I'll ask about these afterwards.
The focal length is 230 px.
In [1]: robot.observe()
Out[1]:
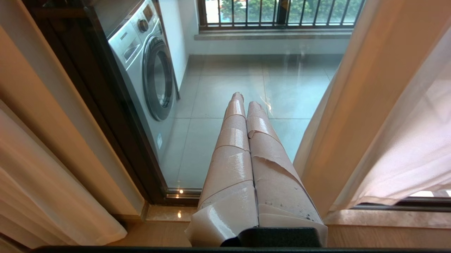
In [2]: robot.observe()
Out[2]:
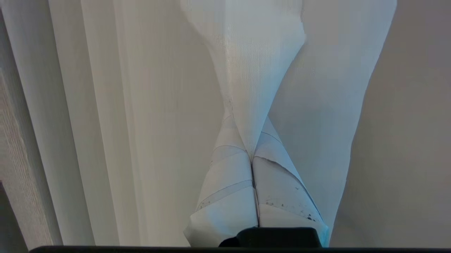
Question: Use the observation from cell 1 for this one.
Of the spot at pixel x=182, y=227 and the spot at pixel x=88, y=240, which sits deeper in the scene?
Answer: That's the spot at pixel x=182, y=227.

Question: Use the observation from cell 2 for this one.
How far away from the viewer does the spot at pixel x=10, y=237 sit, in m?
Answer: Maybe 0.389 m.

